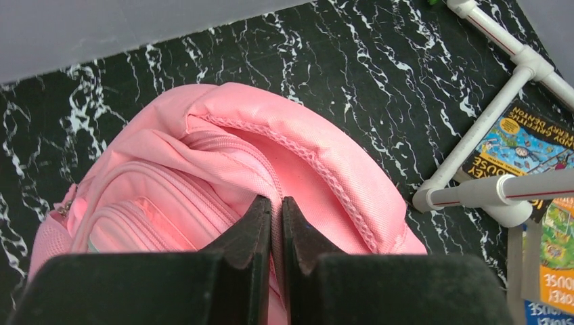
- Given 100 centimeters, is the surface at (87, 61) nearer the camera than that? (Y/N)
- Y
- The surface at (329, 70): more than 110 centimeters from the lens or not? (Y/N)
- N
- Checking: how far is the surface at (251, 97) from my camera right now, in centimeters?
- 15.2 centimeters
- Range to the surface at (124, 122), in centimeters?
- 43.9 centimeters
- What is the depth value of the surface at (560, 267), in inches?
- 17.1 inches
